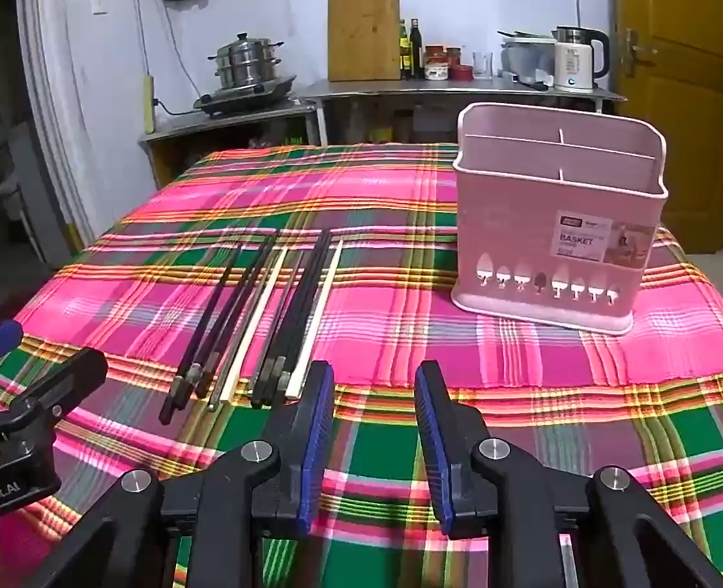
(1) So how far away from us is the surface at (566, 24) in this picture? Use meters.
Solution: ~1.288m.
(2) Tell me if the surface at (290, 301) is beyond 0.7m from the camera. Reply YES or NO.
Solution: NO.
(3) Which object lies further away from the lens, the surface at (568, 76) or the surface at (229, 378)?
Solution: The surface at (568, 76).
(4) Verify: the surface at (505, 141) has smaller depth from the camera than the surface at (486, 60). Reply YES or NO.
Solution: YES.
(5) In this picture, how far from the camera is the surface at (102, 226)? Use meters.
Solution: ~1.266m.
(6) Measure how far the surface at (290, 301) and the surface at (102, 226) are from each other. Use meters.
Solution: ~1.331m.
